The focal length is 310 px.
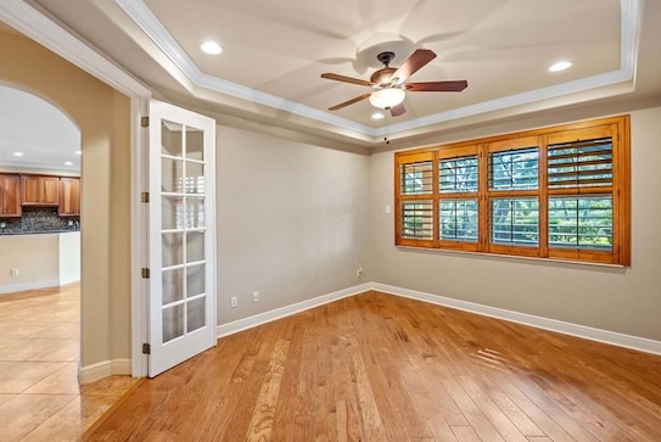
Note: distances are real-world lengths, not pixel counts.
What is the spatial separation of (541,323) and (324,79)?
3628mm

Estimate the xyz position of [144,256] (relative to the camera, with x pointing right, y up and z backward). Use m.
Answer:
(-1.60, -0.30, -2.56)

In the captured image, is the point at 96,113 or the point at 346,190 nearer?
the point at 96,113

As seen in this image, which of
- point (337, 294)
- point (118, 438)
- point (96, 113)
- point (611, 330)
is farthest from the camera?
point (337, 294)

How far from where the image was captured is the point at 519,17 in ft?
7.18

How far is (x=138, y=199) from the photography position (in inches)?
101

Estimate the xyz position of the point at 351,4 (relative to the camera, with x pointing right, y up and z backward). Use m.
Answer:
(0.12, 1.37, -1.95)

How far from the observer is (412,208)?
4923 millimetres

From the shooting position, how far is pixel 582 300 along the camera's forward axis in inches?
140

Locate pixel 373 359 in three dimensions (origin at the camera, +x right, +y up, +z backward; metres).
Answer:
(0.38, -1.27, -2.95)

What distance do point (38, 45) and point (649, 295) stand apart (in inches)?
226

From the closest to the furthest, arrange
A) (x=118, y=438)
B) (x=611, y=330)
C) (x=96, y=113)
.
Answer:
1. (x=118, y=438)
2. (x=96, y=113)
3. (x=611, y=330)

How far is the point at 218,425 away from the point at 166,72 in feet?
8.53

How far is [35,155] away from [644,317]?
33.3 ft

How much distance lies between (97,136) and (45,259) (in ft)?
15.6

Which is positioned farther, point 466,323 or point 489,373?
point 466,323

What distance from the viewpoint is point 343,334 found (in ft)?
11.5

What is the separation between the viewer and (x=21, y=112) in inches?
150

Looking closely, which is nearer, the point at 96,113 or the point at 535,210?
the point at 96,113

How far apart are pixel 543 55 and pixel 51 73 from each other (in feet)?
13.1

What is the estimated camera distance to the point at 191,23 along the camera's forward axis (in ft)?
6.90

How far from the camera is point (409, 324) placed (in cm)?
385

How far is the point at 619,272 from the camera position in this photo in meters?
3.38
